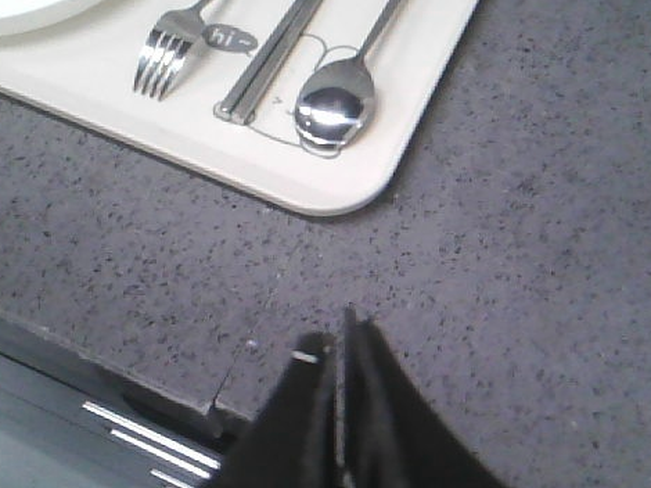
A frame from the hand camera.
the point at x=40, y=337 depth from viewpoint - 280 mm
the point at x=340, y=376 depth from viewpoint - 194 mm
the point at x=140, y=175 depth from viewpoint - 314 mm
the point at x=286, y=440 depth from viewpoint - 81 mm
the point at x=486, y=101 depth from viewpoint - 337 mm
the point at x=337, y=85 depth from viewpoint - 327 mm
